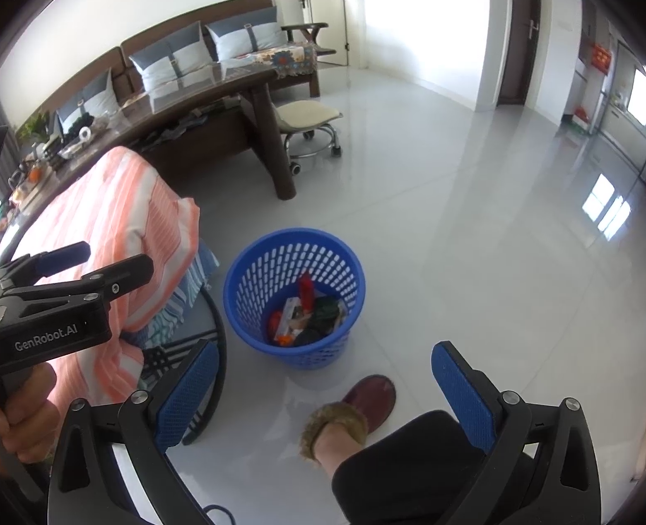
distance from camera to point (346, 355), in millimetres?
605 millimetres from the camera.
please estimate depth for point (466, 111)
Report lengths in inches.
Roughly 57.2 inches.
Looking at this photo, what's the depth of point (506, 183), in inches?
37.7 inches from the camera.
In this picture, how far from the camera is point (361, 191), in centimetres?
The camera is 93.7 centimetres from point (361, 191).
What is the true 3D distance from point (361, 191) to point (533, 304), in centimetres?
My estimate is 74.9 centimetres.
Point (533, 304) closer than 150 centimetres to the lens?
yes
